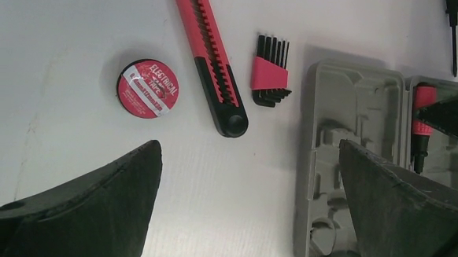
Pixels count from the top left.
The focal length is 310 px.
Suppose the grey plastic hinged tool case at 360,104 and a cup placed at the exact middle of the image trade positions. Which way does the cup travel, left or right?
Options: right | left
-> right
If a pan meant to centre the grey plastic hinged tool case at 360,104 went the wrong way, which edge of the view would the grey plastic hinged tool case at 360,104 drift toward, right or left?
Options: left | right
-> right
